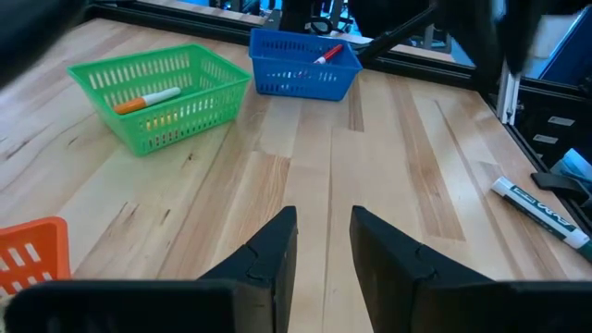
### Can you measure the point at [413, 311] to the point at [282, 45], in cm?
47.6 centimetres

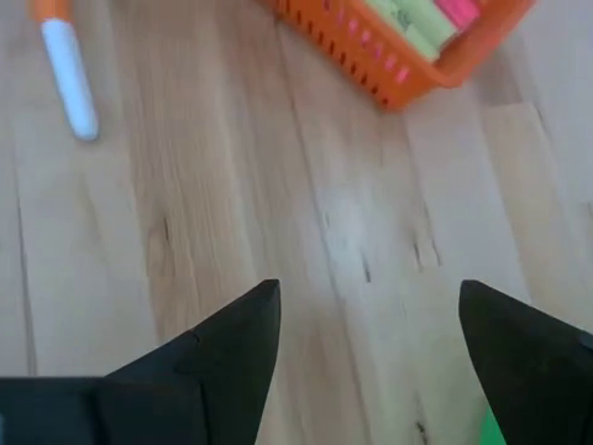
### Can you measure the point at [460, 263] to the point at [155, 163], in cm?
14.9 centimetres

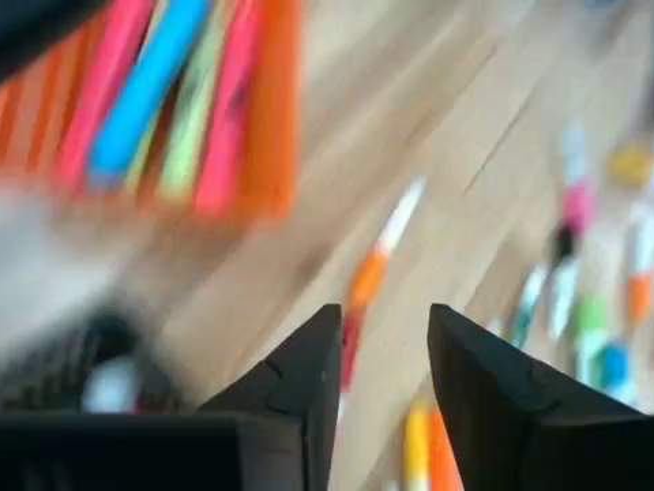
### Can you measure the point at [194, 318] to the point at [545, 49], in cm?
36.1 centimetres

